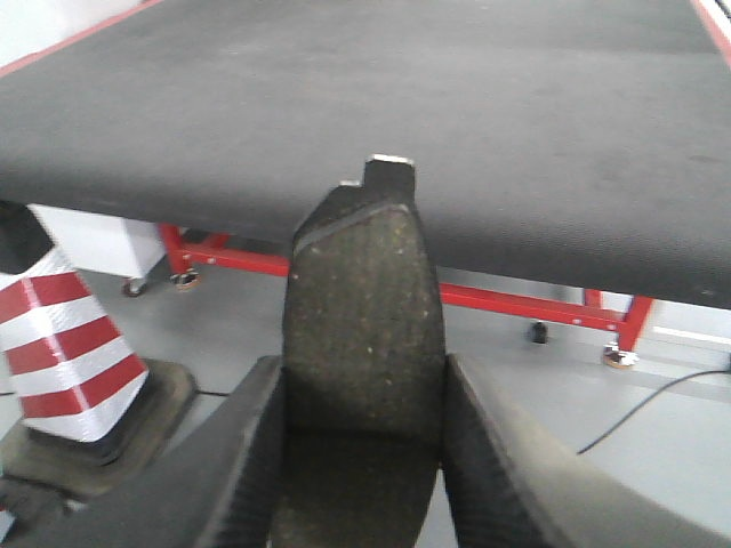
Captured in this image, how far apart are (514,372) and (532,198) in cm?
100.7

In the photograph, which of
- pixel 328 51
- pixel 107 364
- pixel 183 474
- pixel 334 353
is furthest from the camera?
pixel 107 364

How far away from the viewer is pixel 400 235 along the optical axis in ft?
0.38

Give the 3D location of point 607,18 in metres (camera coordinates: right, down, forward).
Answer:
(0.487, -0.476, 1.140)

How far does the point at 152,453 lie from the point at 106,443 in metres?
0.10

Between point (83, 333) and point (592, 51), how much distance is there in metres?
1.13

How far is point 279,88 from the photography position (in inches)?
36.18

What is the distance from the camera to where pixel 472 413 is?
95mm

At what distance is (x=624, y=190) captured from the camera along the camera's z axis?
0.64 m

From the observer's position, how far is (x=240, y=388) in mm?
109

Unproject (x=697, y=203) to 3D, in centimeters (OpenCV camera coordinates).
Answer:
(35.6, -5.6, 60.8)

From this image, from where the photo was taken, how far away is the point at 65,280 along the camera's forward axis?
1.12 meters

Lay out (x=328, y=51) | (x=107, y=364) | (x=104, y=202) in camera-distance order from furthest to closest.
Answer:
(x=107, y=364)
(x=328, y=51)
(x=104, y=202)

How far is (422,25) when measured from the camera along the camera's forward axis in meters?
1.15

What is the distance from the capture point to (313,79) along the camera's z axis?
0.94 meters

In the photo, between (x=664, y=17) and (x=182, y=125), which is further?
(x=664, y=17)

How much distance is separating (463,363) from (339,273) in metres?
0.03

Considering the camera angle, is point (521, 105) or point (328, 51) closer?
point (521, 105)

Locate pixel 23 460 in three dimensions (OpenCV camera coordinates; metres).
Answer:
(-0.784, 0.473, 1.306)

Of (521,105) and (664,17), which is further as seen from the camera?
(664,17)

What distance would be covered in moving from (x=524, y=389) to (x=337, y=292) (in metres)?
1.48

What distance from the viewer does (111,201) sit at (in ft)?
2.53

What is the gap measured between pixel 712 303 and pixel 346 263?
1.752ft
